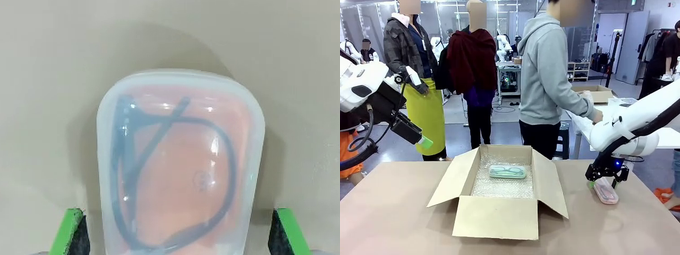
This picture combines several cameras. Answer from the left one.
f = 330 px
Depth estimate for the point at (333, 165), please. A rough figure will do.
about 6 inches
depth of the point at (254, 92)
A rough figure will do.
about 5 inches
Please tell me the depth of the pale pink case at (180, 184) as seen from the camera. A rough figure will do.
about 5 inches
Say whether the point at (284, 180) sits closer to the lens than the point at (170, 84) does. True or false?
false
